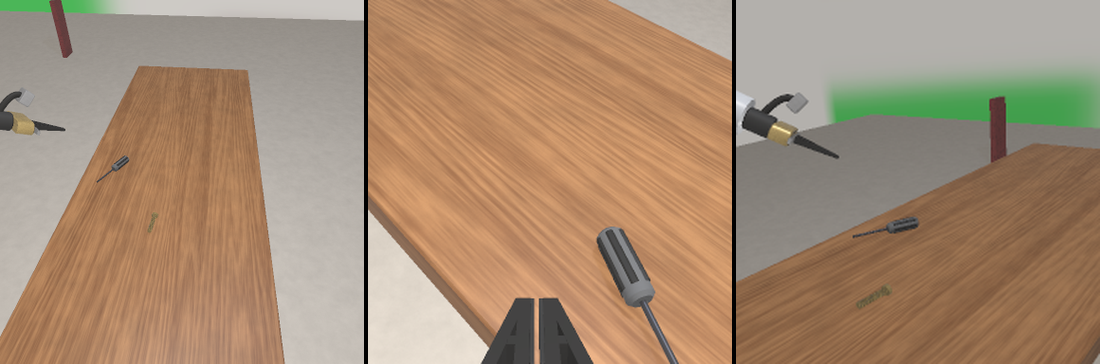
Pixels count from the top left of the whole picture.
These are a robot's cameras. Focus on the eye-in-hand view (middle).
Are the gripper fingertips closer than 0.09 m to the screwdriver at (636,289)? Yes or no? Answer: No.
